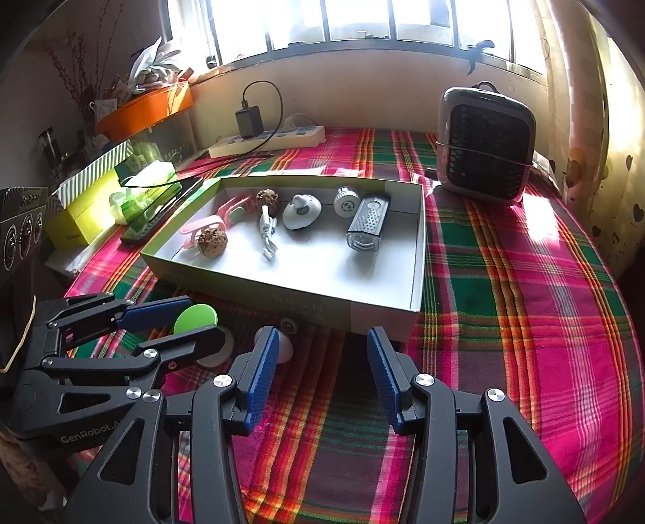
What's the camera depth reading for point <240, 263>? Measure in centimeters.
Approx. 21.4 cm.
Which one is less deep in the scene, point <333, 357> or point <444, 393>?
Point <444, 393>.
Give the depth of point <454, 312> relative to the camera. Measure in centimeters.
Approx. 15.4 cm.
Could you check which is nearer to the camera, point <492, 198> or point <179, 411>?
Point <179, 411>.
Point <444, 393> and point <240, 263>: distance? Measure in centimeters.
Approx. 19.1 cm.
